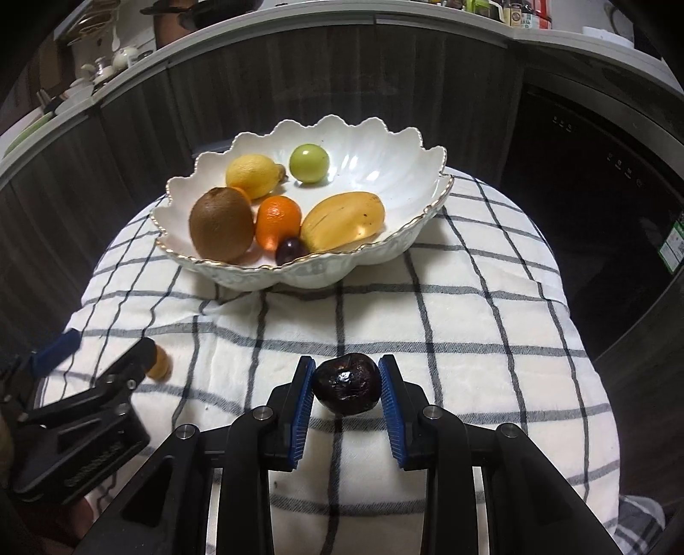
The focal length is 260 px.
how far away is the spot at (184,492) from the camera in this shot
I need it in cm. 3.9 cm
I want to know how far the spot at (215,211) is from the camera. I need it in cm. 17.4 cm
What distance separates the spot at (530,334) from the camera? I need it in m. 0.169 m
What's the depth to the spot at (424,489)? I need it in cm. 11.4 cm
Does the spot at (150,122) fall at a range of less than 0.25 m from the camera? no
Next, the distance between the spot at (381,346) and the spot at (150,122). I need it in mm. 965 mm
